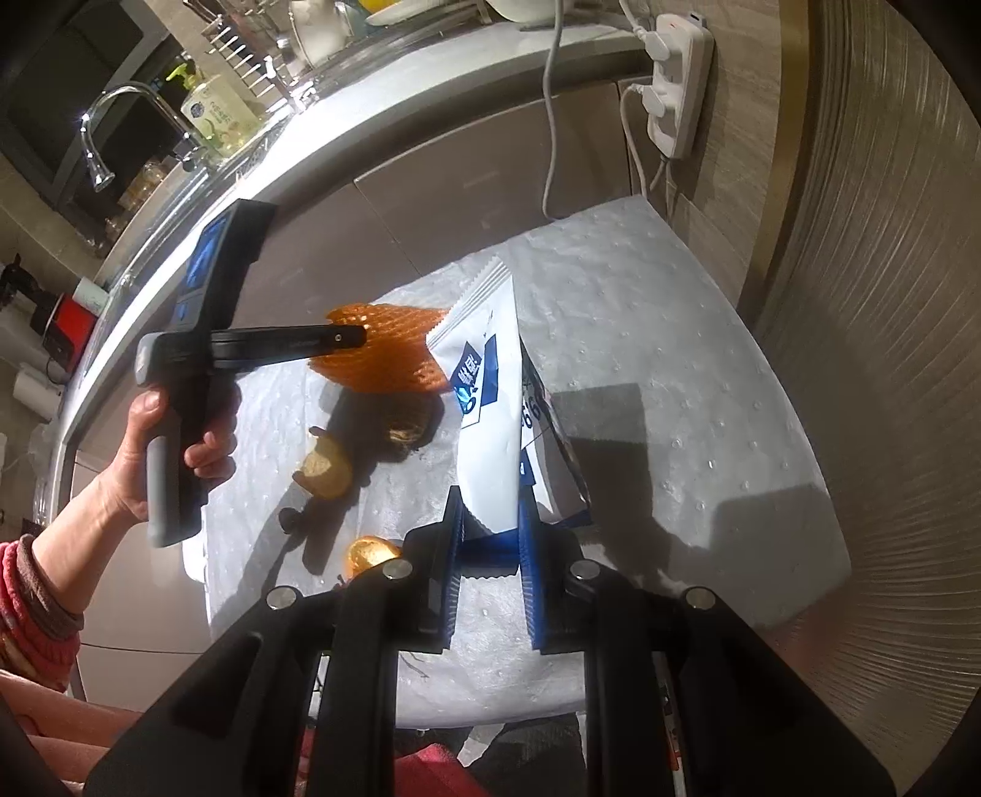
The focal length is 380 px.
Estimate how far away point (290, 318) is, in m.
0.461
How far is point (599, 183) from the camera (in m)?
0.384
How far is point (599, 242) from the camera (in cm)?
30.8
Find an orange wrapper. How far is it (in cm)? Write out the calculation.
Pixel: (393, 361)
Opposite edges: (378, 304), (378, 392)
Size in the image = 392 - 304 = 88 px
True size ~ 7.0 cm
Distance = focal length * true size / size in the image = 380 * 7.0 / 88 = 30.2 cm
